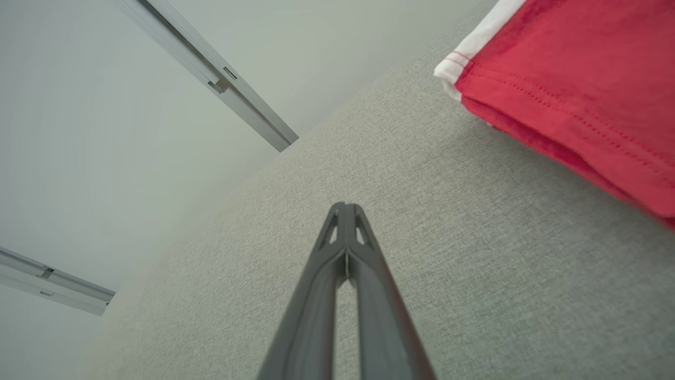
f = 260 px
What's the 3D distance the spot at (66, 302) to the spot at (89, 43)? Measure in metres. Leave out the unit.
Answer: 0.908
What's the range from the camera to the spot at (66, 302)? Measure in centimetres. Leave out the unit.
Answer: 88.1
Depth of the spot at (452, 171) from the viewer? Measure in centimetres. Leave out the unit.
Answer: 18.8
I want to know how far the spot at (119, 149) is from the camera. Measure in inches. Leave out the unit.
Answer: 27.3
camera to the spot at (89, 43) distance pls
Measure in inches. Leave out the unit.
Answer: 21.5
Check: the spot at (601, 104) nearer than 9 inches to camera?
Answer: Yes.
